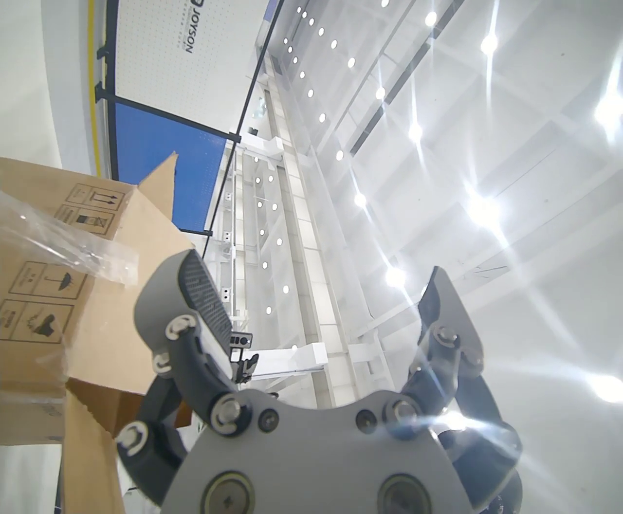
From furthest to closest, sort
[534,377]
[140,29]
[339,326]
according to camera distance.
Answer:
1. [339,326]
2. [534,377]
3. [140,29]

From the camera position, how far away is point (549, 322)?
11.096 ft

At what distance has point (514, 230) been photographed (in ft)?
13.122

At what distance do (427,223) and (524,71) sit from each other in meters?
3.316

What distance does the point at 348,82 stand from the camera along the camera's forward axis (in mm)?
7919

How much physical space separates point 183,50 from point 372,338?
23.004 feet

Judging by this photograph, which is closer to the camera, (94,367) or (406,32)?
(94,367)

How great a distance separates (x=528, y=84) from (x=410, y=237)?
11.987ft

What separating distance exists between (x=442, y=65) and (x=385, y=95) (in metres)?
1.855

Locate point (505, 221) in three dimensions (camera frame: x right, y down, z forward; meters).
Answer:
(3.430, -0.644, 4.124)

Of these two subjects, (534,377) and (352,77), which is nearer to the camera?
(534,377)

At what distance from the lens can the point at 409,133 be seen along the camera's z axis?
234.93 inches

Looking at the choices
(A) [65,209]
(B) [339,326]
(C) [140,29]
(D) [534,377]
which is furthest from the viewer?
(B) [339,326]

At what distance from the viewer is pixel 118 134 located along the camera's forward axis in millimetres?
1974

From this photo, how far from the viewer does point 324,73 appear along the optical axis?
9.064 meters

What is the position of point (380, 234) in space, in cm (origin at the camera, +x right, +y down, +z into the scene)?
(182.0, -64.8, 667.9)

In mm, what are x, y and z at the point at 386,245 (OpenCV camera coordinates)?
(1937, -319, 6510)

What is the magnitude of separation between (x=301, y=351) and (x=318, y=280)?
8.014 ft

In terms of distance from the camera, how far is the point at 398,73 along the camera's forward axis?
6.306 meters

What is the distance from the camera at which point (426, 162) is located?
5.542 meters

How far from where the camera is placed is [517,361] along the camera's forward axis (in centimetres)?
367.9

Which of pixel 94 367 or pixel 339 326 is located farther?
pixel 339 326

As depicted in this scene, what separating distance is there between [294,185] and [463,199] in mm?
6380
